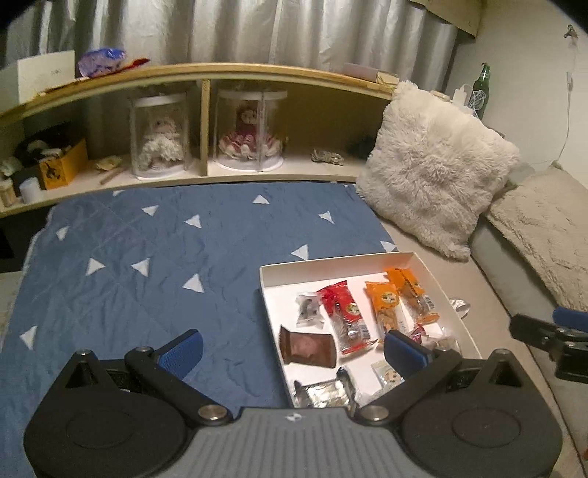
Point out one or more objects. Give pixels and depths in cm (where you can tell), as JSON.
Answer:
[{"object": "red pack", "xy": [344, 311], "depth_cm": 42.2}, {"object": "orange pack", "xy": [384, 303], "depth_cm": 44.7}, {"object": "brown pack", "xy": [307, 346], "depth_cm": 39.1}, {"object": "beige blanket", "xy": [544, 228]}, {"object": "orange bar", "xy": [413, 294], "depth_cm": 47.2}, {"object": "white box", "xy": [331, 262], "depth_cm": 48.1}]

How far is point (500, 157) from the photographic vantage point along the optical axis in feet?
1.600

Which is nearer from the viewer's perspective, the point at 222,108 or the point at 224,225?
the point at 224,225

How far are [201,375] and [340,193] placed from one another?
554 mm

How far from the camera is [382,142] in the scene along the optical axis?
62.8 centimetres

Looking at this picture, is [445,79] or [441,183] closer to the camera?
[441,183]

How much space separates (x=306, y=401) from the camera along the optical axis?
12.30 inches

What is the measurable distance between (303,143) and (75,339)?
875 mm

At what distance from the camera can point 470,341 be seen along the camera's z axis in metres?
0.390

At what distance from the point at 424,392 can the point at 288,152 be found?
862 mm

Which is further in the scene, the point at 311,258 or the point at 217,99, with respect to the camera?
the point at 217,99

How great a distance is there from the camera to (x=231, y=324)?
0.415m

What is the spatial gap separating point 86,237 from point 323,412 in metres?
0.591

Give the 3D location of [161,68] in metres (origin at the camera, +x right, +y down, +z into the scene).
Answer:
(-0.279, -0.424, 0.418)

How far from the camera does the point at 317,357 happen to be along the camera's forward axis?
0.385 m

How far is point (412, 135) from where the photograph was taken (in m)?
0.558

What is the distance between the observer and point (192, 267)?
0.464m

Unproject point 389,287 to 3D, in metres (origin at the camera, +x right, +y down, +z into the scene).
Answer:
(0.175, 0.035, 0.473)
